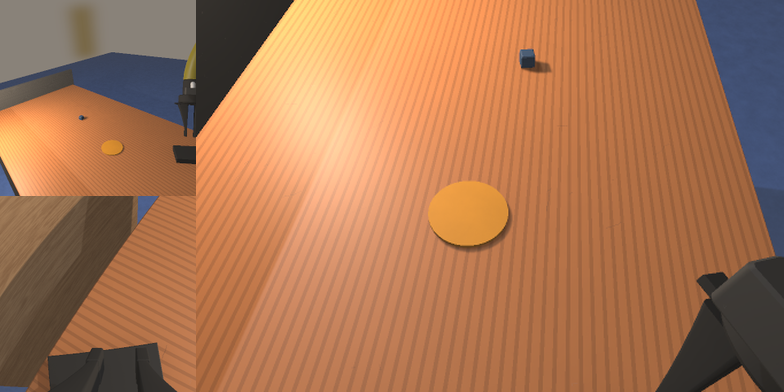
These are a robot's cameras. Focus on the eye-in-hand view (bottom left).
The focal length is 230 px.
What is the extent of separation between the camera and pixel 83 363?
0.23 metres

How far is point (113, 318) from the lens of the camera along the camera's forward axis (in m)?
0.26

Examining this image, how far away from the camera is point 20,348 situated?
21.44 inches

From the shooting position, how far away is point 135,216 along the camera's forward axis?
0.81 meters

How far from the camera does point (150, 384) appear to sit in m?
0.09

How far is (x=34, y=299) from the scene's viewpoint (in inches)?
20.08

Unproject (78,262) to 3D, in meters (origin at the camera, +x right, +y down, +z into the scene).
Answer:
(-0.053, -0.086, 0.613)

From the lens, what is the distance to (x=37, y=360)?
66.7 centimetres

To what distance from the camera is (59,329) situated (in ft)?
2.32

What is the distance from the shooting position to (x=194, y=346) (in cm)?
23.6
